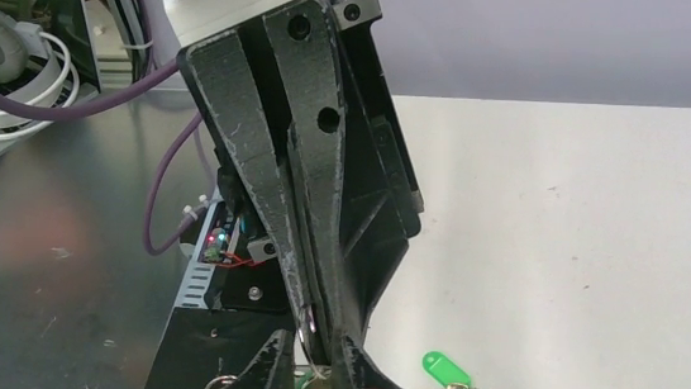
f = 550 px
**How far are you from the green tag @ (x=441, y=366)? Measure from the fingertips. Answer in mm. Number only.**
351

